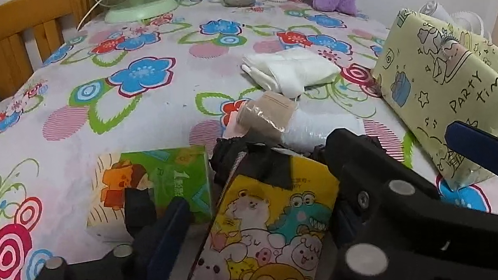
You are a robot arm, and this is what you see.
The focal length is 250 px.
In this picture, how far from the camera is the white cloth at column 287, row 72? 0.222 meters.
